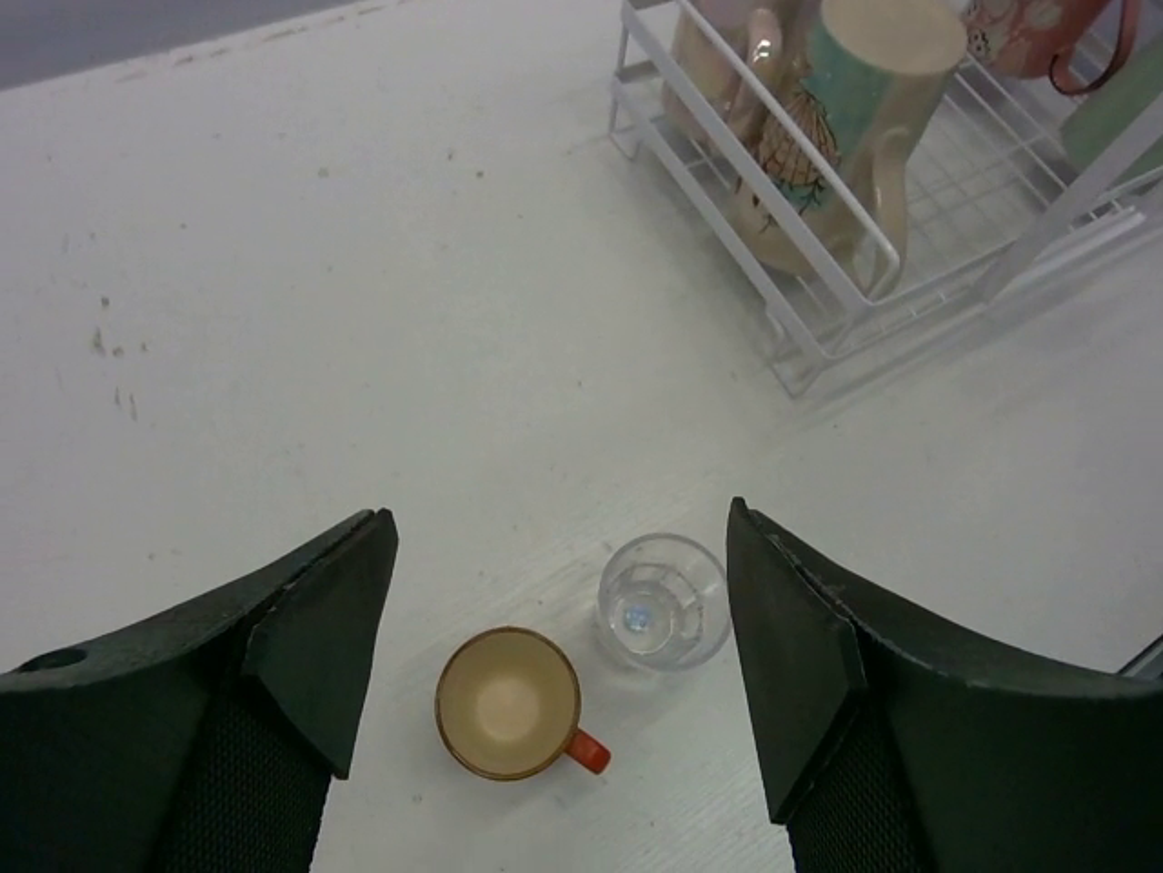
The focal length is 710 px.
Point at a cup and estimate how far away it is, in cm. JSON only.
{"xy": [509, 704], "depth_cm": 31.6}
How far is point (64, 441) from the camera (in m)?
0.392
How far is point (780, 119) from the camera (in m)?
0.363
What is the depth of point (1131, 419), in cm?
48.3
